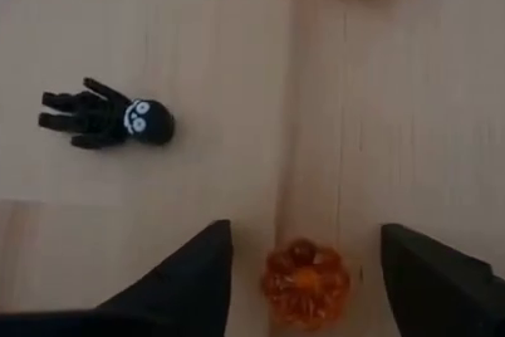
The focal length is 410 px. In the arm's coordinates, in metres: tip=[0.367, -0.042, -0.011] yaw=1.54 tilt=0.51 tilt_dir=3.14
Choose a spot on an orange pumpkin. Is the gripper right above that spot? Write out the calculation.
Orange pumpkin: at (305, 277)
Where the gripper would land: (323, 244)
Gap right in the image ≈ -0.005 m
Gap up in the image ≈ -0.008 m
Image right, in the arm's axes = (cos(yaw), sin(yaw)) = (cos(1.54), sin(1.54)) = (0.031, 1.000)
Image up, in the arm's axes = (-sin(yaw), cos(yaw)) = (-1.000, 0.031)
Move = gap right × image right + gap up × image up = -0.005 × (0.031, 1.000) + (-0.008) × (-1.000, 0.031) = (0.008, -0.005) m
Goal = tip + move = (0.367, -0.042) + (0.008, -0.005) = (0.375, -0.047) m
Distance to move = √(0.008² + (-0.005)²) = 0.009 m
Lined up (within 0.02 m)? 0.009 < 0.02, so yes
